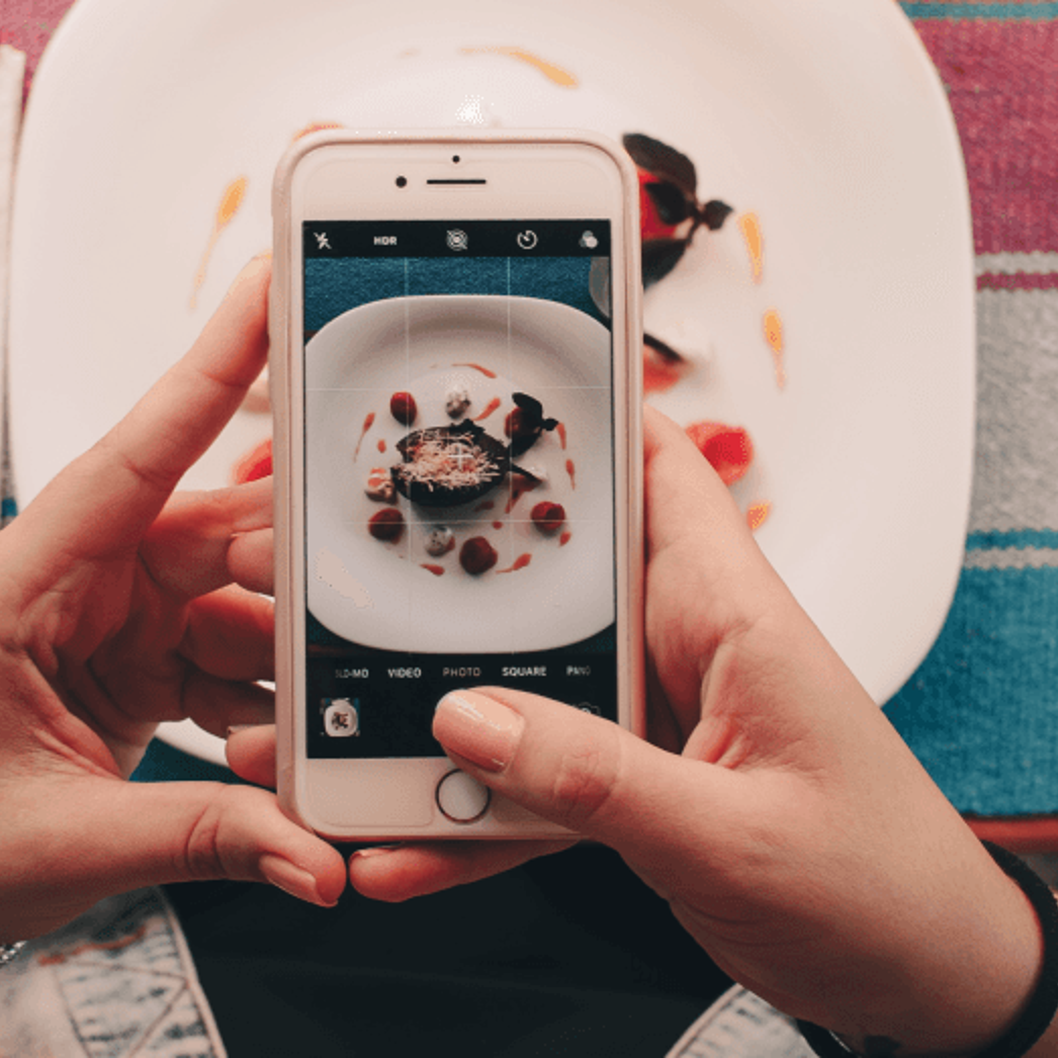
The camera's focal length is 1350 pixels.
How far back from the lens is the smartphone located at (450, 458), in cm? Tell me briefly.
The depth of the smartphone located at (450, 458) is 28.0 centimeters.
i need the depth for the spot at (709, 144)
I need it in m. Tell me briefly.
In camera coordinates, the spot at (709, 144) has a depth of 0.361 meters.
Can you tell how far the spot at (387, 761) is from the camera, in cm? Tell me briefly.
The spot at (387, 761) lies at roughly 27.5 centimeters from the camera.
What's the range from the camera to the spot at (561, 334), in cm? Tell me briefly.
Seen from the camera, the spot at (561, 334) lies at a depth of 28.3 centimeters.
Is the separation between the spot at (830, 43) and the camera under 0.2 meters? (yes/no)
No
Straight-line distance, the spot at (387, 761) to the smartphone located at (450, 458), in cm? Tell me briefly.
The spot at (387, 761) and the smartphone located at (450, 458) are 6.4 centimeters apart.
